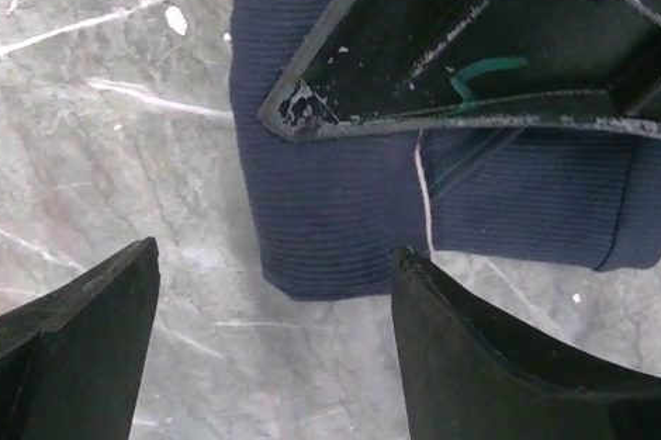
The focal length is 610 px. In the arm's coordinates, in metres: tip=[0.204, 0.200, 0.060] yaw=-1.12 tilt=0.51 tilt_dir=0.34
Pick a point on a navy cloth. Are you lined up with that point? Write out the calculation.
Navy cloth: at (557, 196)
Going straight down, the gripper lands at: (268, 216)
Offset right in the picture ≈ 0.090 m
Offset up in the picture ≈ -0.002 m
Picture right, in the arm's axes = (cos(yaw), sin(yaw)) = (cos(-1.12), sin(-1.12)) = (0.436, -0.900)
Picture up, in the arm's axes = (-sin(yaw), cos(yaw)) = (0.900, 0.436)
Move = offset right · picture right + offset up · picture up = 0.090 · (0.436, -0.900) + (-0.002) · (0.900, 0.436) = (0.037, -0.082) m
Target = tip + move = (0.204, 0.200) + (0.037, -0.082) = (0.241, 0.118) m
Distance to move = √(0.037² + (-0.082)²) = 0.090 m
Lined up (within 0.02 m)? 0.090 ≥ 0.02, so no
